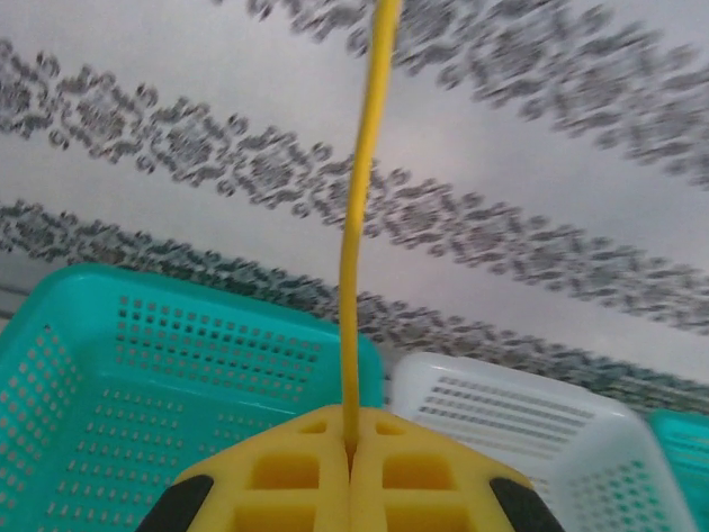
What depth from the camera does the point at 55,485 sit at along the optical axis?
31.3 centimetres

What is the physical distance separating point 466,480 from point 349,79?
0.259 meters

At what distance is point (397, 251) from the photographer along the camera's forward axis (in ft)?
1.239

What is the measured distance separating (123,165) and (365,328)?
263mm

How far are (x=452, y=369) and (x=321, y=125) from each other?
9.20 inches

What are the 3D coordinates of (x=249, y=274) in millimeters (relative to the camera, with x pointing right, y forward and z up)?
(-96, 404, -8)

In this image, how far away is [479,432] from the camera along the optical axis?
0.438 metres

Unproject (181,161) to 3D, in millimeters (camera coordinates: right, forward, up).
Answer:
(-126, 321, 76)

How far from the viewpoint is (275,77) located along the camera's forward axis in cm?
27.6

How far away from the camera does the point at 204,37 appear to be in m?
0.260

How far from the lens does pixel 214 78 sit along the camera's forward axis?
0.277 m

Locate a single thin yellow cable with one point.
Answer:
(355, 236)

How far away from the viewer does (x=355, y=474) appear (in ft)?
0.213

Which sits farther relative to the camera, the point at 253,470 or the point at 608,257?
the point at 608,257

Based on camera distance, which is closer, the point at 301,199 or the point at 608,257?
the point at 301,199

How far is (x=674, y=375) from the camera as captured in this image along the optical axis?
0.492 meters

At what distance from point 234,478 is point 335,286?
1.141ft

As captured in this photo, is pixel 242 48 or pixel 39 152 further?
pixel 39 152
